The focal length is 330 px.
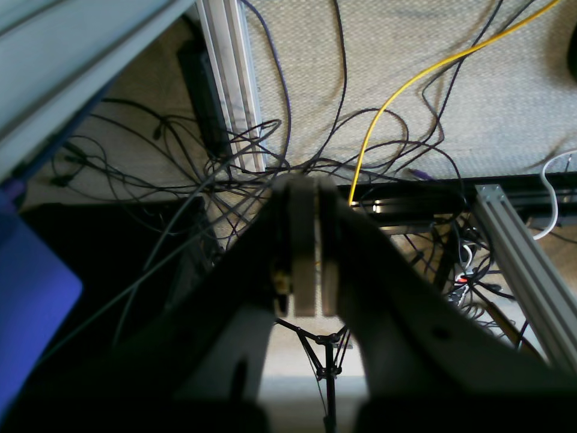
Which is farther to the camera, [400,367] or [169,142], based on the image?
[169,142]

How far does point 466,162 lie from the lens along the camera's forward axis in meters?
0.702

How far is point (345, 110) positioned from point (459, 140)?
253 millimetres

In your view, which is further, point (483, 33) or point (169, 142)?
point (169, 142)

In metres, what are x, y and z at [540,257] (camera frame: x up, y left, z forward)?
(-0.069, -0.426, 0.524)

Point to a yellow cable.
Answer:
(412, 81)

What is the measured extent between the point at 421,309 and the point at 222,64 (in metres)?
0.596

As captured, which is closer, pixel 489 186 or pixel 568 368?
pixel 568 368

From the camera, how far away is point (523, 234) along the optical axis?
56.5cm

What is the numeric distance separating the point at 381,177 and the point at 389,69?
0.233 m

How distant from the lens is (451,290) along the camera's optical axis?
783mm

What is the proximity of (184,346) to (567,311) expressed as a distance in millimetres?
588

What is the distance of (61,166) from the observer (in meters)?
0.788

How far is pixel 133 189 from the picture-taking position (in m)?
0.823

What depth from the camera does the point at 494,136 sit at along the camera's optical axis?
656mm

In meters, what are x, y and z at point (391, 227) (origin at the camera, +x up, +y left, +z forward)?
(-0.026, -0.239, 0.744)

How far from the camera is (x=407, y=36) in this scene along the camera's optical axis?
1.773 feet

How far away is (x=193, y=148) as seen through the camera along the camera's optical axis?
0.728 meters
